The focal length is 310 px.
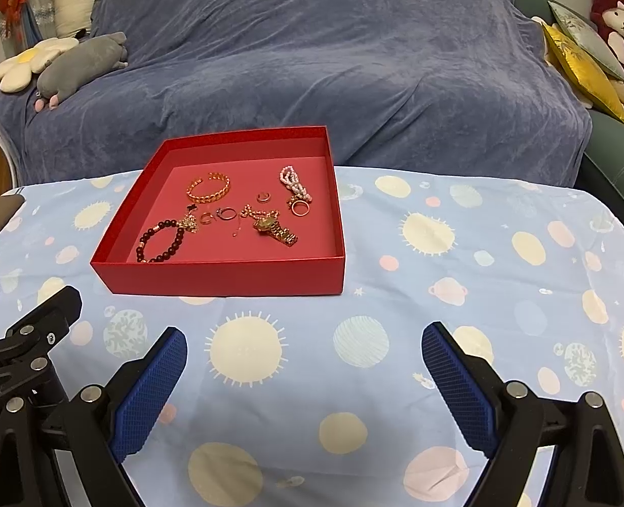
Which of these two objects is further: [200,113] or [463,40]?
[463,40]

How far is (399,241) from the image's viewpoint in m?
0.33

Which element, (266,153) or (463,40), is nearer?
(266,153)

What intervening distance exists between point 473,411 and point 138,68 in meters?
1.34

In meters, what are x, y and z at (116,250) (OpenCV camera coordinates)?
(-0.209, 0.000, 0.289)

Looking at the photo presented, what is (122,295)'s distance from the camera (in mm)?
277

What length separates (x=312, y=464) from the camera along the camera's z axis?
183 millimetres

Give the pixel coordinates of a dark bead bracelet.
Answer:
[162,241]

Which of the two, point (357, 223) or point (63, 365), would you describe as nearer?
point (63, 365)

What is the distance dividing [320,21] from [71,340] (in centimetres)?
116.7

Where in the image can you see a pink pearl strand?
(294,181)

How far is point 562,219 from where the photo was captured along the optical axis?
34.8 cm

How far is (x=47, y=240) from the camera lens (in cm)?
32.8

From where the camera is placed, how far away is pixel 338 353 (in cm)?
24.5

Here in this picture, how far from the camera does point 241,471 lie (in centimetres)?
17.7

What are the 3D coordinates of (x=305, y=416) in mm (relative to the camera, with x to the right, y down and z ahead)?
(-4, 121, 209)

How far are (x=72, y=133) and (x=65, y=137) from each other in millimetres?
43

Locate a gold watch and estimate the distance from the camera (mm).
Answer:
[276, 229], 326 mm

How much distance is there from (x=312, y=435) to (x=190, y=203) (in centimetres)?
30.6

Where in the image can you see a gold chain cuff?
(209, 188)

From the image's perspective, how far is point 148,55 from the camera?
0.97 metres

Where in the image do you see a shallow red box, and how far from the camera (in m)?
(221, 277), 0.257 m
